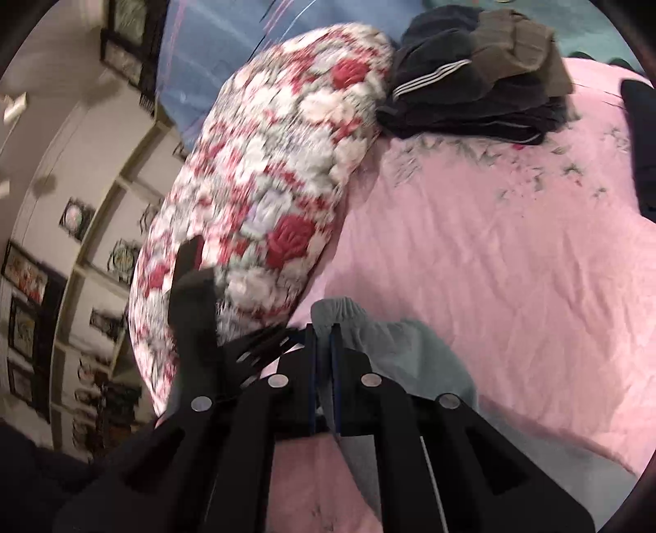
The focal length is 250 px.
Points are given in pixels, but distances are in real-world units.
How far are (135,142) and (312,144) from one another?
2020 mm

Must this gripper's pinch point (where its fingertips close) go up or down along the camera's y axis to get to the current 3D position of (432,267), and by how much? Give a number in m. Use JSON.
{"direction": "up", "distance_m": 0.037}

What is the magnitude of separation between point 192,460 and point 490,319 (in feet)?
0.708

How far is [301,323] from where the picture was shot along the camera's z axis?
318 millimetres

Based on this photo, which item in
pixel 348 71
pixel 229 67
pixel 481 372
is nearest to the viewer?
pixel 481 372

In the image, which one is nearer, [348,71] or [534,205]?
[534,205]

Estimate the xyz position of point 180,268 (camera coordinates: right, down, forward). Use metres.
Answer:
(-0.237, 0.002, 0.368)

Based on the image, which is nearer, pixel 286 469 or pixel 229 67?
pixel 286 469

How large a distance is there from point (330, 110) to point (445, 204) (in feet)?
0.654

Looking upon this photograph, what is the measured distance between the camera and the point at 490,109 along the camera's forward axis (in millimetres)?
180

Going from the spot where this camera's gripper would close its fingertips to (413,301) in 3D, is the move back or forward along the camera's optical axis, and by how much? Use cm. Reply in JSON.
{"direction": "forward", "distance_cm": 10.1}

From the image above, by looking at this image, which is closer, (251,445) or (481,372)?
(251,445)

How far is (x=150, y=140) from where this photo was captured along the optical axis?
152.6 centimetres

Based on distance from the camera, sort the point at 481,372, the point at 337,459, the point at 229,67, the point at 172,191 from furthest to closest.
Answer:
1. the point at 229,67
2. the point at 172,191
3. the point at 337,459
4. the point at 481,372

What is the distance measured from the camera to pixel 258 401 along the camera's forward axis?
0.203ft

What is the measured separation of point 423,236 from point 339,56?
0.311 metres

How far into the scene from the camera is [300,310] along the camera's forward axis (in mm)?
332

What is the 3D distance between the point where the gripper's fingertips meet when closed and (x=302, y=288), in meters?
0.217

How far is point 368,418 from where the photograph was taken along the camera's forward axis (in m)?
0.061

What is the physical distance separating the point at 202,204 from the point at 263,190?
198mm

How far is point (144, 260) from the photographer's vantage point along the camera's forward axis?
451mm

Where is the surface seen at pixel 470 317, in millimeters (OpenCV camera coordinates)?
(126, 43, 187)

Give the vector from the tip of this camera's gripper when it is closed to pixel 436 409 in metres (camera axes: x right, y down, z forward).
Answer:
(0.031, 0.004, -0.071)

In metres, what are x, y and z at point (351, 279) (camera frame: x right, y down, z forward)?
(0.033, 0.014, 0.295)

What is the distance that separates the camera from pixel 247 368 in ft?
0.607

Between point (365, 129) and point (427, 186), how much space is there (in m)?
0.131

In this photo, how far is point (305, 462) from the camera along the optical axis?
0.209 meters
